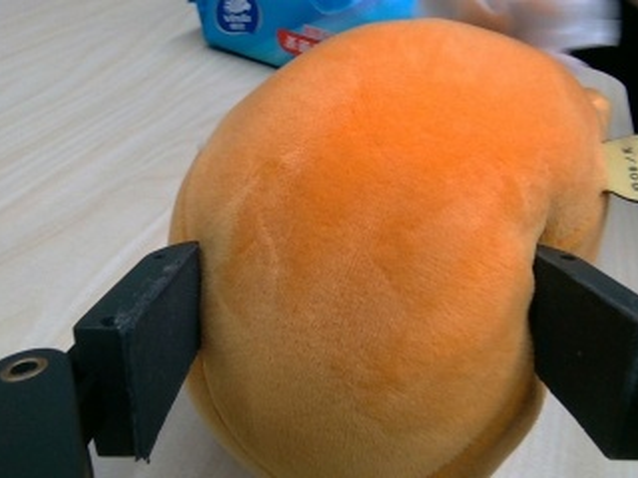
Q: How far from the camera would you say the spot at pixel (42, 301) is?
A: 161 mm
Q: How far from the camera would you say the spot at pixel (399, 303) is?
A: 69 mm
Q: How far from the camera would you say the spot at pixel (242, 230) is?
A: 77 mm
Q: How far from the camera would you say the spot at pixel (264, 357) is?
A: 73 mm
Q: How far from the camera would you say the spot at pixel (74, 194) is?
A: 201 mm
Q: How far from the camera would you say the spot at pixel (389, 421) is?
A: 67 mm
